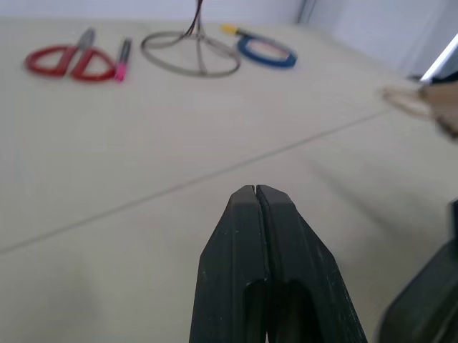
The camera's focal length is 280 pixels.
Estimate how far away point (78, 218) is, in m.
0.201
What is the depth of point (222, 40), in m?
0.550
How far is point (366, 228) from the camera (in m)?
0.255
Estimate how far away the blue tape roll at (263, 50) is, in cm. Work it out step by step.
True span ≈ 11.6 cm
Opposite edges: (237, 42), (295, 61)
Span in pixels = √((295 - 237)² + (61 - 42)²) = 61 px
Distance from the camera = focal length · true span / span in pixels = 280 · 11.6 / 61 = 53.2 cm
